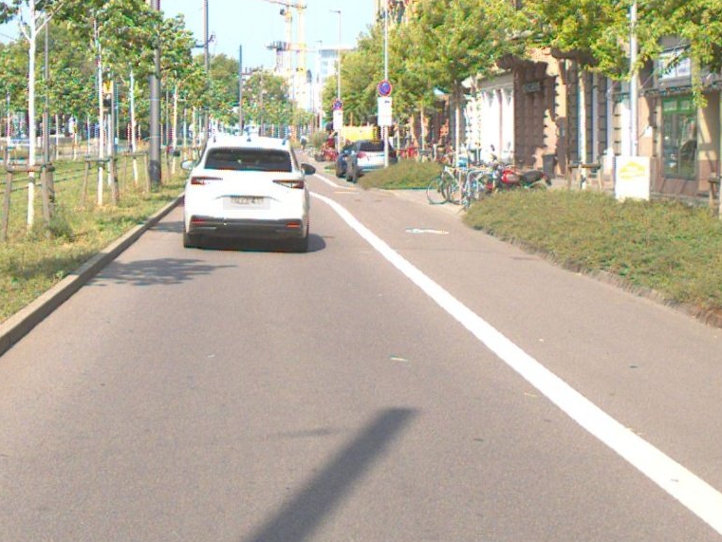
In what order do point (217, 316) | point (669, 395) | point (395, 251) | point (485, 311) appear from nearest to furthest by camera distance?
point (669, 395) → point (217, 316) → point (485, 311) → point (395, 251)

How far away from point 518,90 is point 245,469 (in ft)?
196

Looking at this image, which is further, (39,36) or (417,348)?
(39,36)

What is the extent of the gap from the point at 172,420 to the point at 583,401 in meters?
2.71

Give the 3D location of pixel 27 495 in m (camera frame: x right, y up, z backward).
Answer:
(-1.43, -0.92, -6.61)

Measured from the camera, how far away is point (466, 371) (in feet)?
34.9

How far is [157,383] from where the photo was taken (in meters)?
9.77

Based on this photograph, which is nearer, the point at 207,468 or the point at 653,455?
the point at 207,468

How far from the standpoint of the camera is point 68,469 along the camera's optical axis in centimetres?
711

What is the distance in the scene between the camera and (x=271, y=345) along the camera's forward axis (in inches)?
462

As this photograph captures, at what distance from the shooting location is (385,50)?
7207 cm

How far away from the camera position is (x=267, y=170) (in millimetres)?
21001

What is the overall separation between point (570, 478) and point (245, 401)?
96.1 inches

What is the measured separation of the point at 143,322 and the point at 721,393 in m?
4.96

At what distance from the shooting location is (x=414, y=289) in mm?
16415

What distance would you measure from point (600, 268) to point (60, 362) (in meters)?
10.5

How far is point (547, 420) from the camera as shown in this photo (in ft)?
28.7

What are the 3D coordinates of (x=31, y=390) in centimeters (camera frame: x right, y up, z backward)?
(-199, -69, -927)

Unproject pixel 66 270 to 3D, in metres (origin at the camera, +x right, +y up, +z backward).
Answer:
(-3.10, 0.01, -16.07)

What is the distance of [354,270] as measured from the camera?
18804 mm

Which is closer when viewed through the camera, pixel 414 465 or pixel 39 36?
pixel 414 465

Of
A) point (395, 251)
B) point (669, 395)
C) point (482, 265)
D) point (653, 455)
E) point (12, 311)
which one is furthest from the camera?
point (395, 251)

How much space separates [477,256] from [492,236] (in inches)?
189
